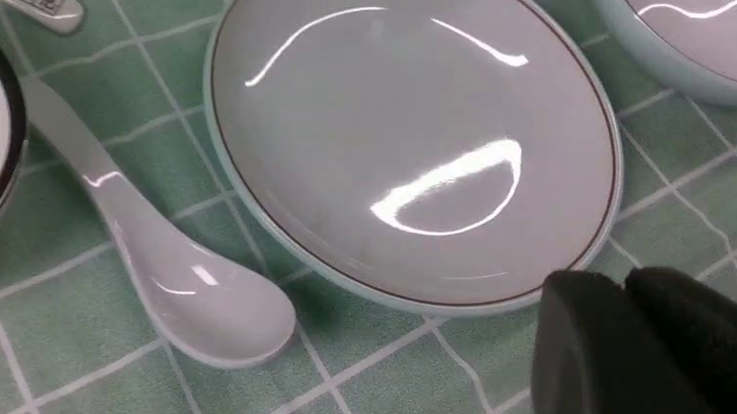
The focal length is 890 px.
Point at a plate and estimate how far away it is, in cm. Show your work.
Location: (411, 118)
Edge pixels: (223, 18), (603, 240)
Size in the image = sqrt((603 - 223)^2 + (240 - 18)^2) = 440 px
True size: about 17.7 cm
Distance = focal length * true size / size in the image = 890 * 17.7 / 440 = 35.8 cm
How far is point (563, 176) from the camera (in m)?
0.38
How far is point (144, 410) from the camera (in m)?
0.30
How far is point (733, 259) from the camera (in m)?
0.39
